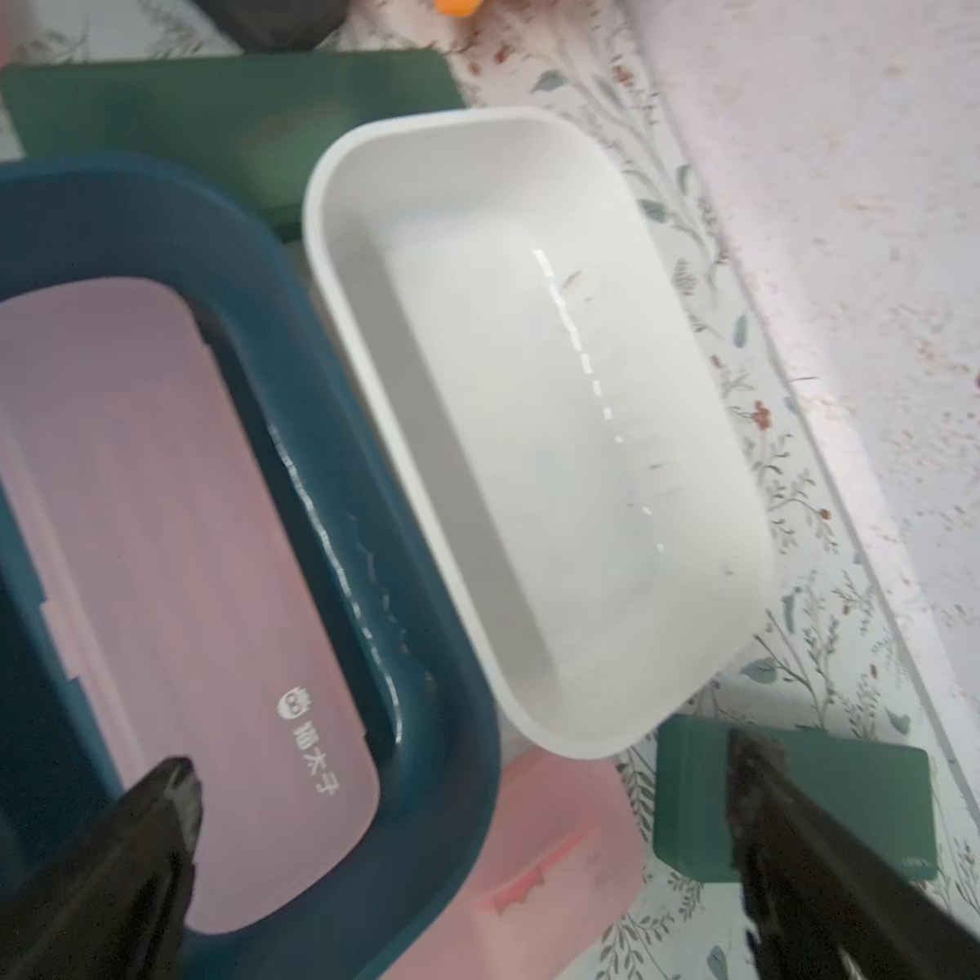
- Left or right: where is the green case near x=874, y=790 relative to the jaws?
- Hmm, right.
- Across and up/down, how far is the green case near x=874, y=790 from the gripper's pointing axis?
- Go 238 millimetres right and 207 millimetres down.
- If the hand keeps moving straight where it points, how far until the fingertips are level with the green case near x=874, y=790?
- Close to 150 millimetres.
